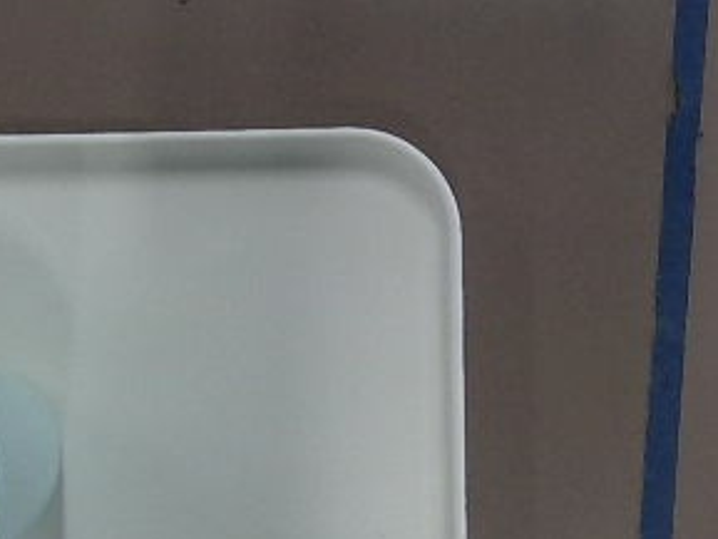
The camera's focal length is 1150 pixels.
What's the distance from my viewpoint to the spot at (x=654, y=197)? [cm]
The spot at (x=654, y=197) sits about 35.8 centimetres away.
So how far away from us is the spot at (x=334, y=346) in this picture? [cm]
35.7 centimetres from the camera.
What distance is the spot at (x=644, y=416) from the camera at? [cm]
It's about 35.6 centimetres away.
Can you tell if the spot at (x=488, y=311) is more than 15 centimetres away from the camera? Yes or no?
yes
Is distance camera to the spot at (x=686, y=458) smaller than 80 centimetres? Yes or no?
yes
